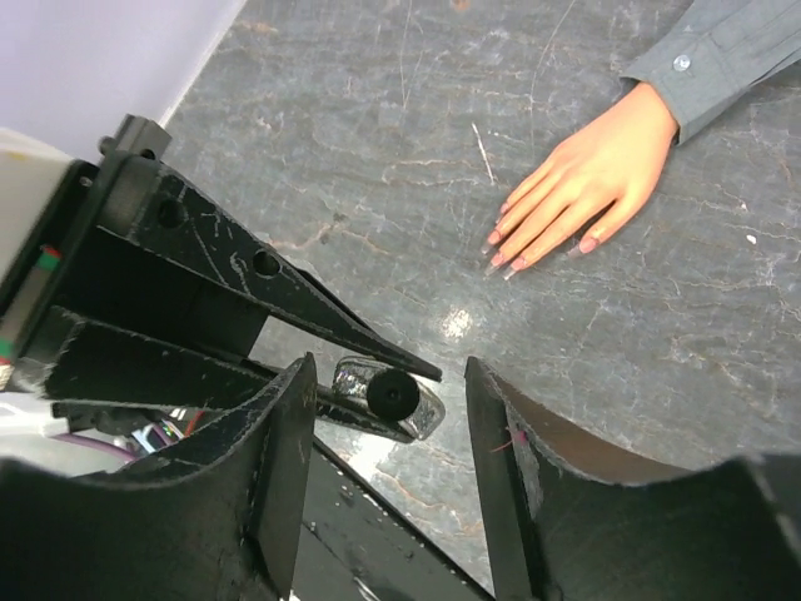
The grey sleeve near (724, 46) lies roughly 38.5 centimetres from the fingertips.
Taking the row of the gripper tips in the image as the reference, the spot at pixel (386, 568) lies below it.
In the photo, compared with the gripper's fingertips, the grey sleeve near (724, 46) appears higher.
